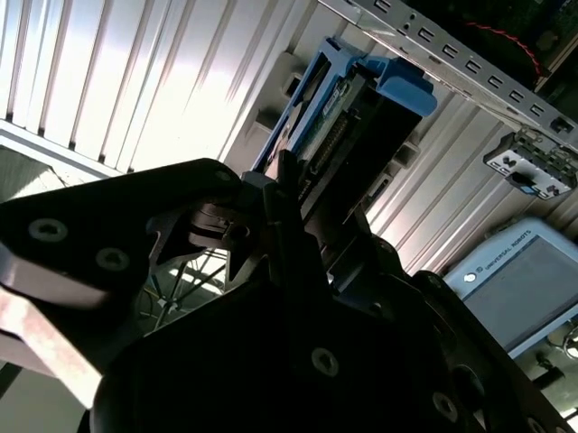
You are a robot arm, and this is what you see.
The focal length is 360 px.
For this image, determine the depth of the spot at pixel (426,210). 0.517 meters
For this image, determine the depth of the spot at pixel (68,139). 0.463 meters
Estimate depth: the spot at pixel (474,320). 0.110 meters
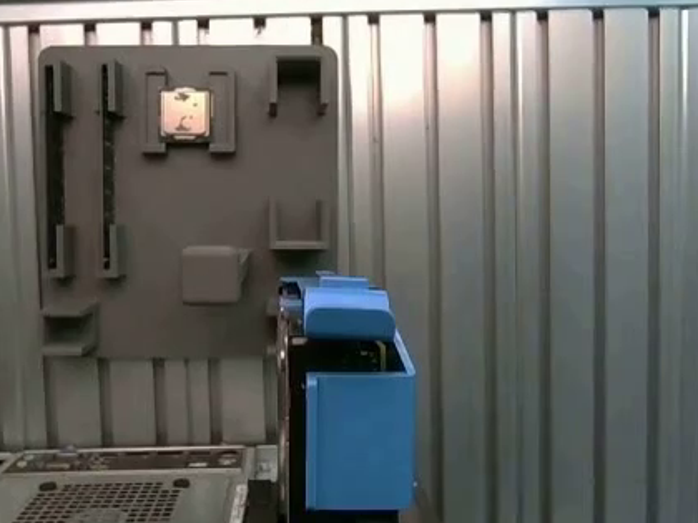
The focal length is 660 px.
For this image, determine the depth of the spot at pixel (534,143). 0.479 meters
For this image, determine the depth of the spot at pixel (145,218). 0.447 meters
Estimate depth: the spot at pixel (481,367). 0.485 meters
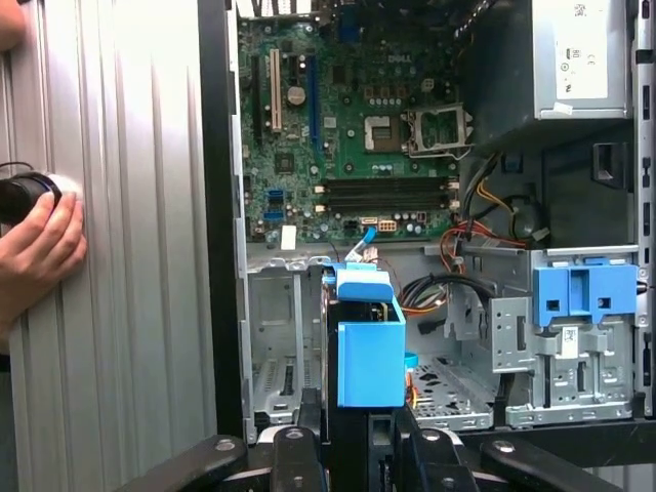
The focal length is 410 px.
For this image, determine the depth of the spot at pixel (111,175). 0.452 meters
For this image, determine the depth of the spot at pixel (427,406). 0.354 meters
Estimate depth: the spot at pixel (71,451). 0.461 meters
